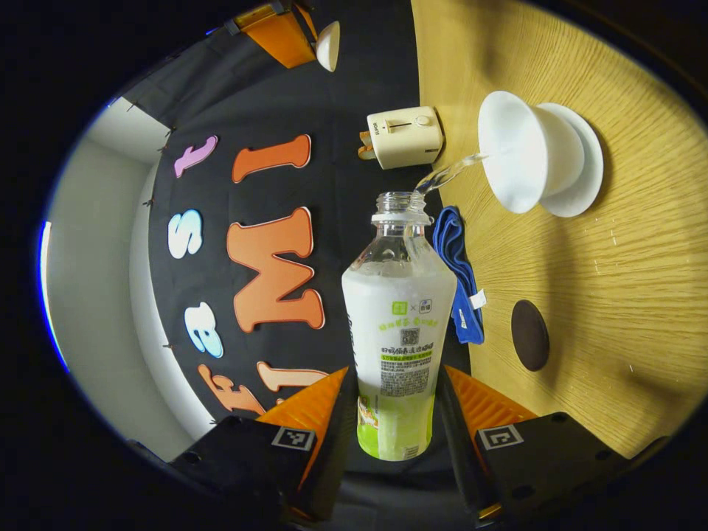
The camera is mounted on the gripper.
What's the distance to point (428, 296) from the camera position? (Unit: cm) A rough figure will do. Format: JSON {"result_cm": 9}
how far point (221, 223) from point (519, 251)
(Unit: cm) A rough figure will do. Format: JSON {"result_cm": 86}
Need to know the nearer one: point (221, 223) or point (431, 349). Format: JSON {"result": "point (431, 349)"}
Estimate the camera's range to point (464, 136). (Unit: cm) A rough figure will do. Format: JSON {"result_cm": 30}
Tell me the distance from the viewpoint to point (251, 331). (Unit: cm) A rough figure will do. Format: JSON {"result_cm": 69}
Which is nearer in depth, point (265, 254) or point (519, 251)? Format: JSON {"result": "point (519, 251)"}
